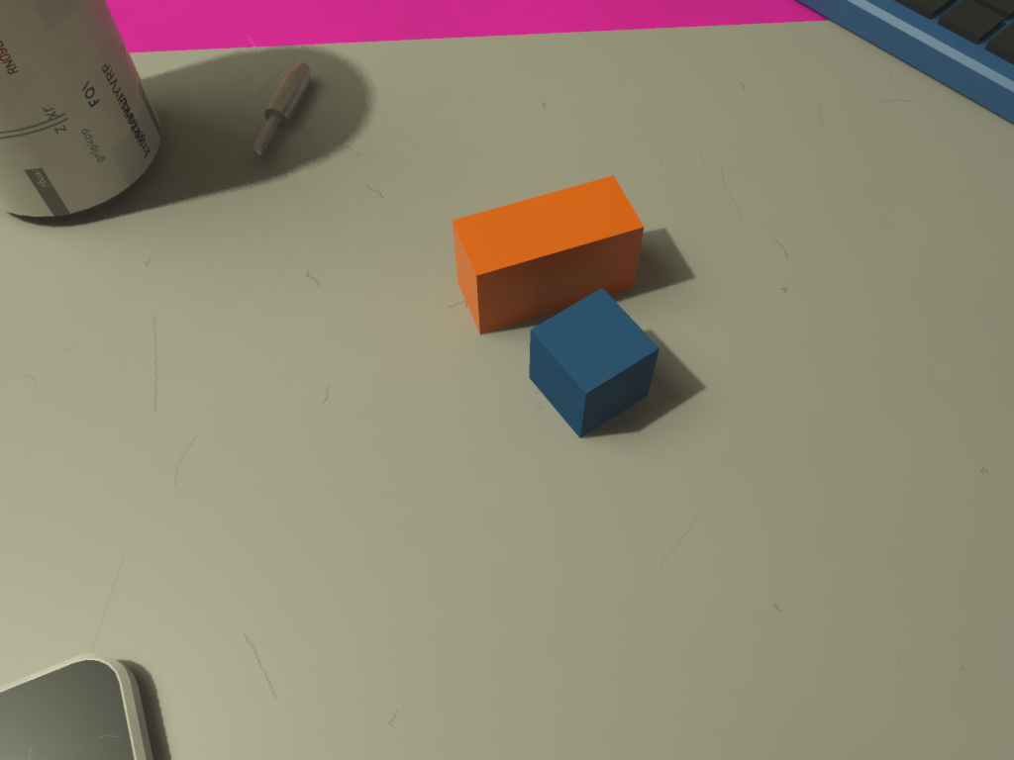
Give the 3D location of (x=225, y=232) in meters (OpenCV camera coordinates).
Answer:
(-0.091, -0.048, 0.285)

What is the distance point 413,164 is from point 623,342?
11.2 cm

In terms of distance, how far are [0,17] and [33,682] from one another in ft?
0.544

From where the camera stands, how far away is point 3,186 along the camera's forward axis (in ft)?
0.886

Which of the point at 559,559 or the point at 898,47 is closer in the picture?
the point at 559,559

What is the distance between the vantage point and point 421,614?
219mm

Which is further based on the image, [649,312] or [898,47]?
[898,47]

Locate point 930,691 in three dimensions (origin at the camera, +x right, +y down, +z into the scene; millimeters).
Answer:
(100, 73, 208)

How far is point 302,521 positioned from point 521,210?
10.5 cm

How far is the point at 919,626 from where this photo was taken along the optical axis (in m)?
0.216

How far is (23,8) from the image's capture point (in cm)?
22.9

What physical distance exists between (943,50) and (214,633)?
30.1 cm

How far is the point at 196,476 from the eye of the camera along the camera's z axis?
239 millimetres

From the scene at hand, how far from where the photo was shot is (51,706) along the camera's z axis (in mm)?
200

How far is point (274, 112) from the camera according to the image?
0.997 ft

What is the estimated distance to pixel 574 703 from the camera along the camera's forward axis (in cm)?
20.7

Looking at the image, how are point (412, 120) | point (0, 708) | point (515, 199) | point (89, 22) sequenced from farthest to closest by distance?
1. point (412, 120)
2. point (515, 199)
3. point (89, 22)
4. point (0, 708)
